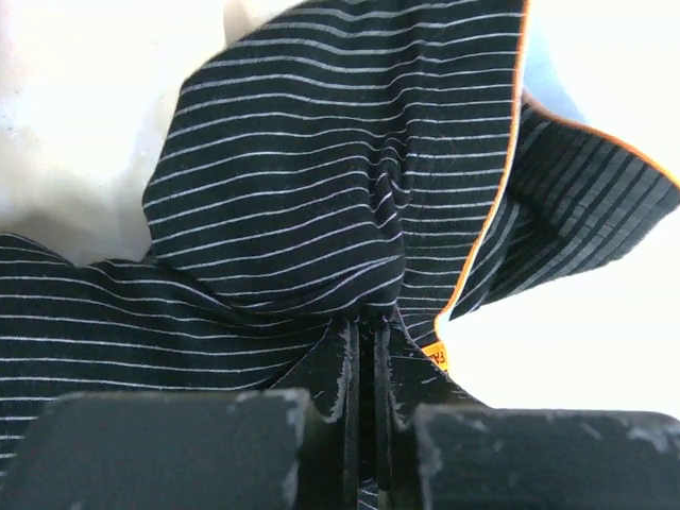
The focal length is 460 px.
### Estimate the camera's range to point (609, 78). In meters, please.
0.186

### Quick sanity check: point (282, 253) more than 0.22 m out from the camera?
no

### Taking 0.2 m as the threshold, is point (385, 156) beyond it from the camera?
no

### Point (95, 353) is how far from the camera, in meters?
0.114

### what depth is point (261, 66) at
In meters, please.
0.118

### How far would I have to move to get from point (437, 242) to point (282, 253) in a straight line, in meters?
0.044

